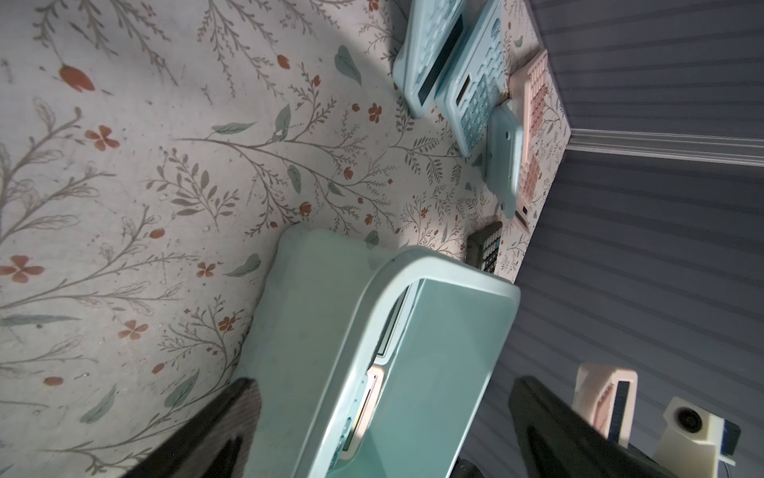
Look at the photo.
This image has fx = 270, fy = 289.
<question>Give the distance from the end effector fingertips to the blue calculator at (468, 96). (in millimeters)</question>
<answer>305 millimeters</answer>
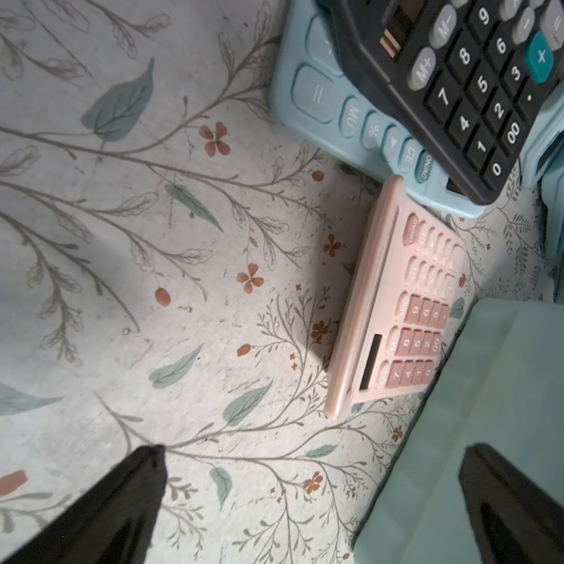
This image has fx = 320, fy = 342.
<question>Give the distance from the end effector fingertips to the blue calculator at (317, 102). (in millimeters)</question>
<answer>139 millimeters</answer>
